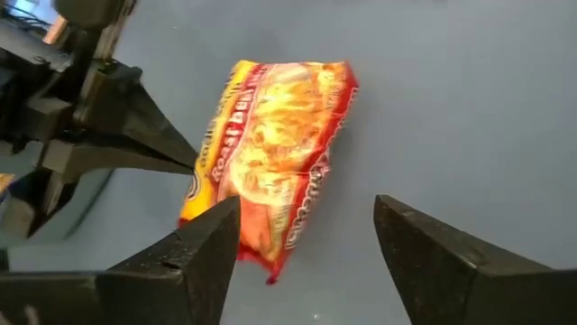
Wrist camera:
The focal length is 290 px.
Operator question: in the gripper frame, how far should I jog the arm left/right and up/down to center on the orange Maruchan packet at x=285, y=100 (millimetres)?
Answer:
left: 11, then up: 29
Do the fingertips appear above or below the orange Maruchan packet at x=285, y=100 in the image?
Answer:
below
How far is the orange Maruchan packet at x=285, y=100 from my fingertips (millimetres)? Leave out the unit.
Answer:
76
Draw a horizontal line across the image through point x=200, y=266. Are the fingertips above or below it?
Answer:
above
